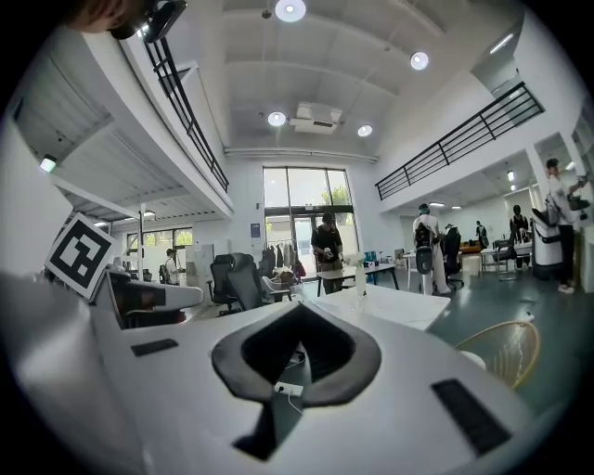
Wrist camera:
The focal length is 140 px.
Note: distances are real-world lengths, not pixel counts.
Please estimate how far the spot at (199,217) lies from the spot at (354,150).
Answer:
21.5 feet
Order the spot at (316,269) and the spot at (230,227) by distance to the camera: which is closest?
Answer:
the spot at (230,227)
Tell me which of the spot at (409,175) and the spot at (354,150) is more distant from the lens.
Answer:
the spot at (354,150)
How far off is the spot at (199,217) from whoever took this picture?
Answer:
13.0 feet
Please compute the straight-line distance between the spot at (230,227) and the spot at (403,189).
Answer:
19.5 feet
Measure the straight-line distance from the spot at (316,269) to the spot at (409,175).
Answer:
15.1 feet
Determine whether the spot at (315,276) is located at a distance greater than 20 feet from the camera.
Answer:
no
